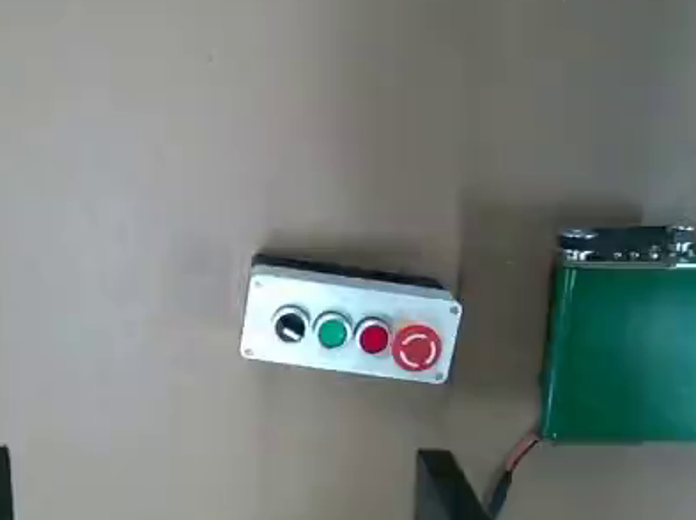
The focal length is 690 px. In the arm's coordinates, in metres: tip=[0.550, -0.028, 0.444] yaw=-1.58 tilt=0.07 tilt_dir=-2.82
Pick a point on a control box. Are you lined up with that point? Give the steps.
Control box: at (351, 331)
Where the gripper would land: (241, 198)
Gap right in the image ≈ 0.087 m
Gap up in the image ≈ -0.099 m
Image right, in the arm's axes = (cos(yaw), sin(yaw)) = (cos(-1.58), sin(-1.58)) = (-0.009, -1.000)
Image up, in the arm's axes = (-sin(yaw), cos(yaw)) = (1.000, -0.009)
Move = gap right · image right + gap up · image up = 0.087 · (-0.009, -1.000) + (-0.099) · (1.000, -0.009) = (-0.100, -0.086) m
New position = tip + move = (0.550, -0.028) + (-0.100, -0.086) = (0.450, -0.114) m
Length of the move = √((-0.100)² + (-0.086)²) = 0.132 m
Lined up (within 0.02 m)? 0.132 ≥ 0.02, so no
